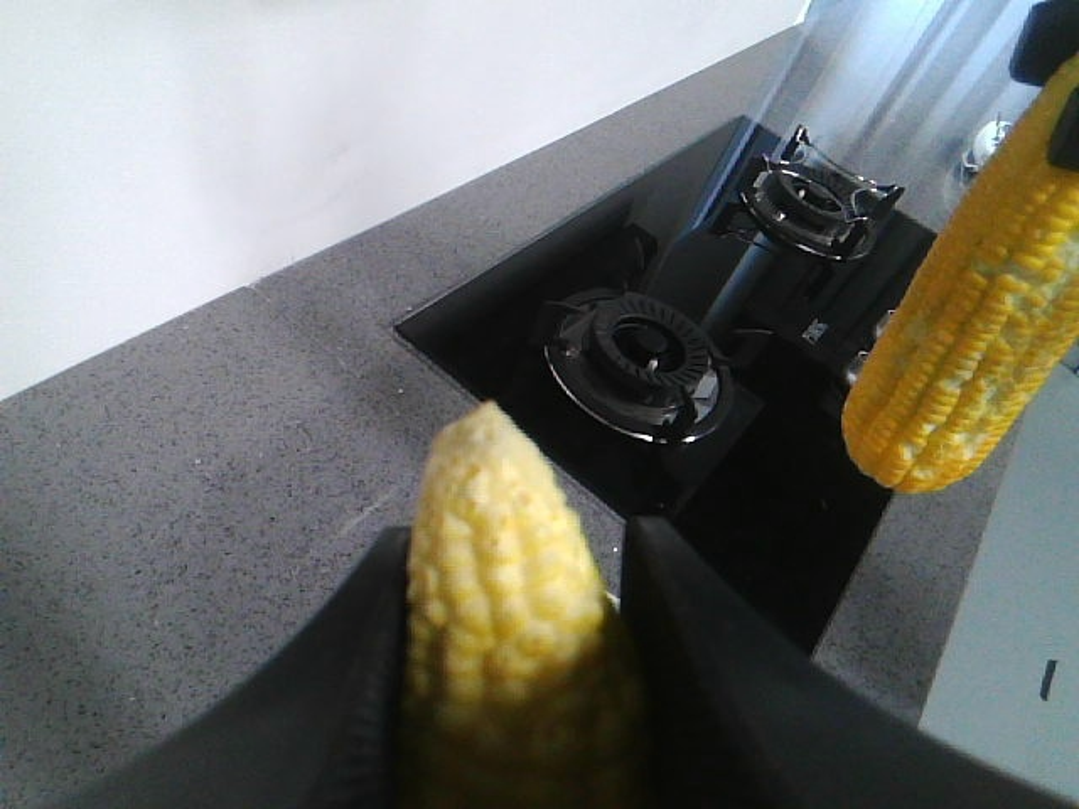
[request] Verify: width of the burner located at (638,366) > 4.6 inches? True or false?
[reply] true
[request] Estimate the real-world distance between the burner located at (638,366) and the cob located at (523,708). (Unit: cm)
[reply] 62.0 centimetres or so.
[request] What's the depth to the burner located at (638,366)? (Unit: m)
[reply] 0.701 metres.
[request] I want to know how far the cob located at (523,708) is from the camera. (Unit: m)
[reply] Maybe 0.090 metres.
